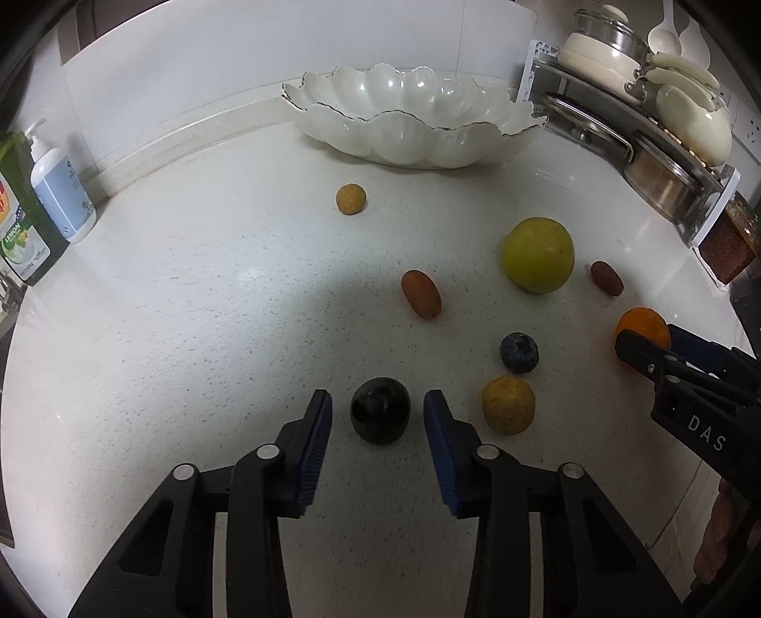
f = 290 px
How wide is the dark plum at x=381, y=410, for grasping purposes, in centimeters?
2.5 cm
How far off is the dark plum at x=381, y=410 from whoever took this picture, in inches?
4.3 in
